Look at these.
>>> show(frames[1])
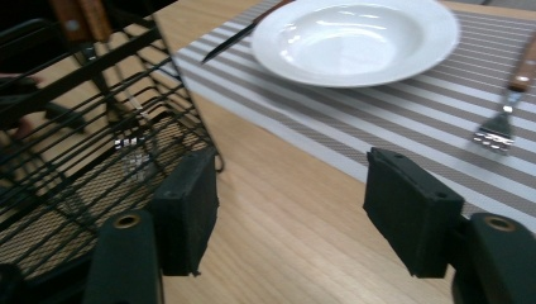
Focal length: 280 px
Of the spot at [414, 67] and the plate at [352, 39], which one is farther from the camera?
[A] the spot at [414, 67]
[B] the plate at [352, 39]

B

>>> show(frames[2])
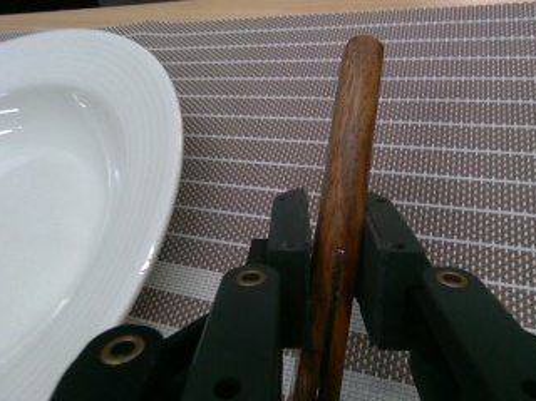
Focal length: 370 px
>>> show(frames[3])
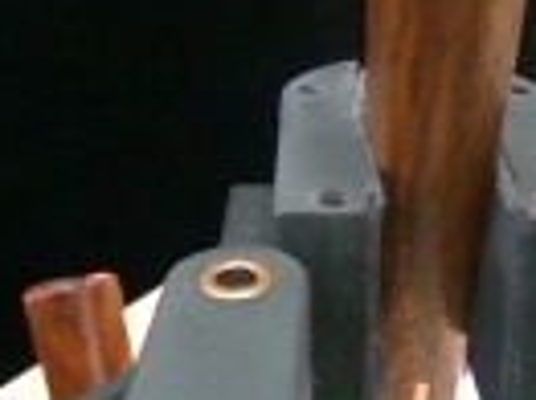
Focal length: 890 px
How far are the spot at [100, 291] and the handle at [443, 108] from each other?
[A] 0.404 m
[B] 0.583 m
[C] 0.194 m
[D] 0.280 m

C

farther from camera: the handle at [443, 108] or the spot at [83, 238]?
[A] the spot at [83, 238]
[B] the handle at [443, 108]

A

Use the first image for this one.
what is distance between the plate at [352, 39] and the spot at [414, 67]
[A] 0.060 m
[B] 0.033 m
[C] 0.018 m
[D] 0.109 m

D

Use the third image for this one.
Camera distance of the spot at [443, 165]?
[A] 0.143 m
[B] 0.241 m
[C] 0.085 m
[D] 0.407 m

C

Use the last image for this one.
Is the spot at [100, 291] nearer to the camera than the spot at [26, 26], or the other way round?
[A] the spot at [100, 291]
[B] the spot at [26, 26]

A

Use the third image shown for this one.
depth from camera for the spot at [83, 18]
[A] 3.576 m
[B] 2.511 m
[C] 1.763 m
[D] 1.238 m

D

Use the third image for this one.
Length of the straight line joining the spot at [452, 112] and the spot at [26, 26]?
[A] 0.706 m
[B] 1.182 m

B

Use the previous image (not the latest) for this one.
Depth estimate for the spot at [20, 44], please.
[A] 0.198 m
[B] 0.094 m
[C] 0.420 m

A

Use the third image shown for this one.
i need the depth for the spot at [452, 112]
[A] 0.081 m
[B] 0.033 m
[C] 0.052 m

A

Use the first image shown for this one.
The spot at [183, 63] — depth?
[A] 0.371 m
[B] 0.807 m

A

